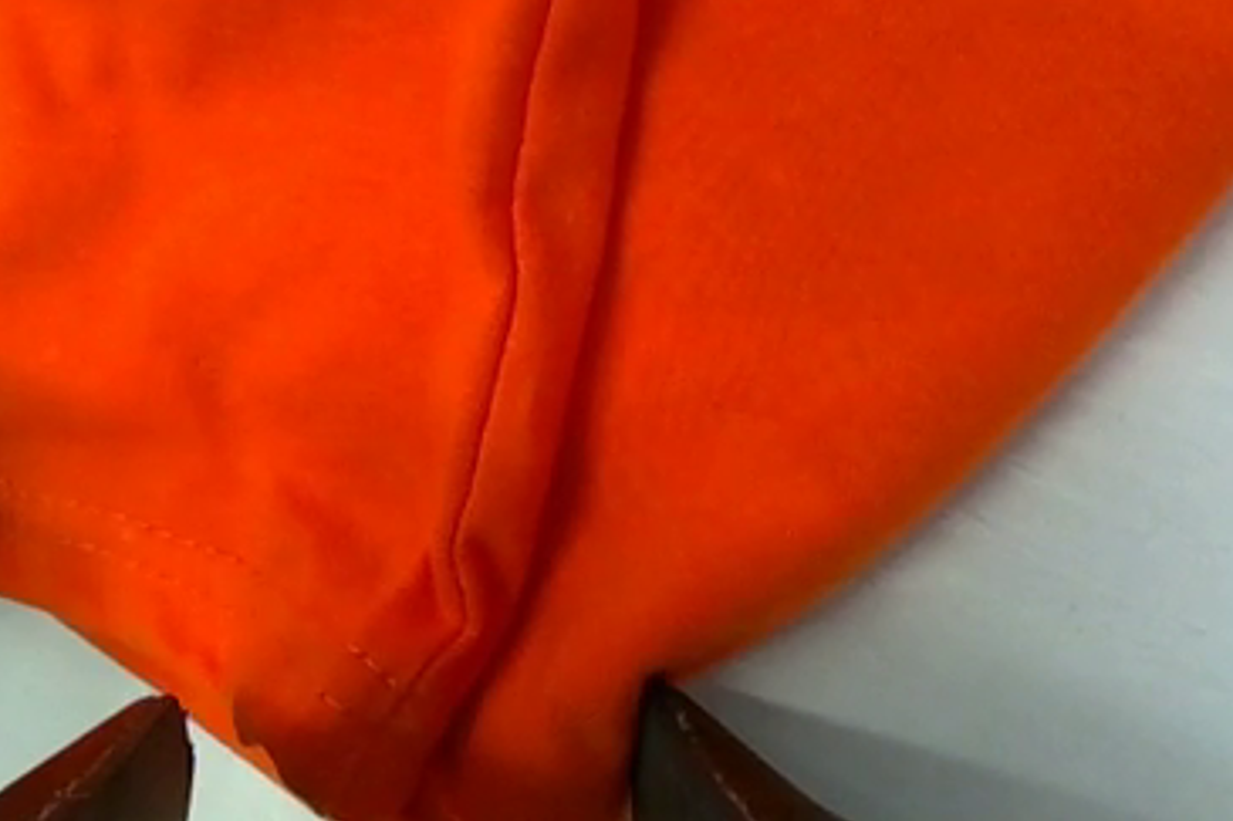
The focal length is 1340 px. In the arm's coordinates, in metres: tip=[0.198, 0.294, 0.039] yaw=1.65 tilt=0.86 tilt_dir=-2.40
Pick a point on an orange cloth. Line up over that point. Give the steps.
Orange cloth: at (484, 197)
Going straight down, the gripper lands at: (413, 724)
Error right in the picture ≈ 0.008 m
Error up in the picture ≈ 0.057 m
Picture right, in the arm's axes = (cos(yaw), sin(yaw)) = (cos(1.65), sin(1.65)) = (-0.079, 0.997)
Picture up, in the arm's axes = (-sin(yaw), cos(yaw)) = (-0.997, -0.079)
Move = error right * picture right + error up * picture up = 0.008 * (-0.079, 0.997) + 0.057 * (-0.997, -0.079) = (-0.057, 0.003) m
New position = tip + move = (0.198, 0.294) + (-0.057, 0.003) = (0.141, 0.297) m
Length of the move = sqrt((-0.057)^2 + 0.003^2) = 0.057 m
Lined up to begin with (within 0.02 m)? 0.057 >= 0.02, so no
